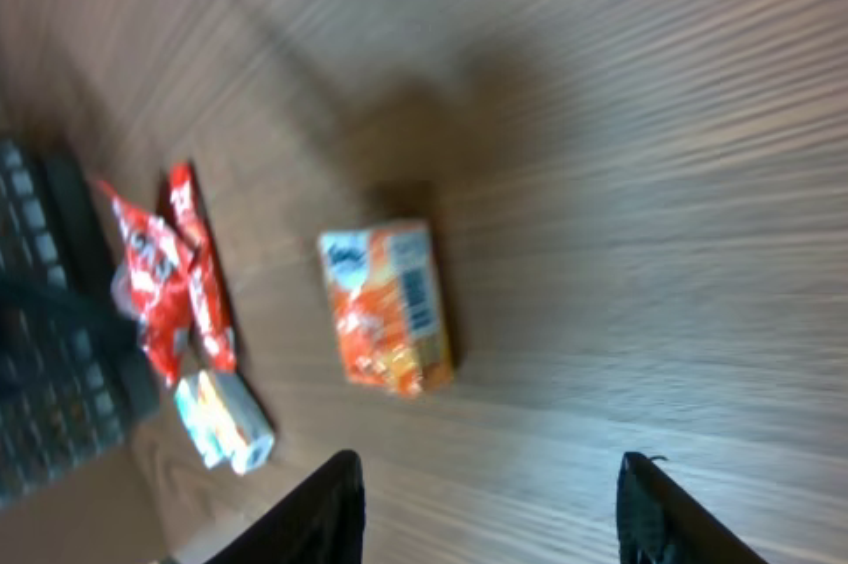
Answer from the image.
<question>gripper pushed 60 cm where it points... still short of the red bag located at (205, 282)?</question>
<answer>No</answer>
<question>My fingers vs the barcode: how far apart, left to right?</question>
<answer>3.2 cm to the left</answer>
<question>What lateral offset do the fingertips have to make up to be aligned with the red bag located at (205, 282)?</question>
<answer>20.8 cm to the left</answer>
<question>Estimate the camera's range to the barcode.</question>
<answer>Approximately 24.1 cm</answer>
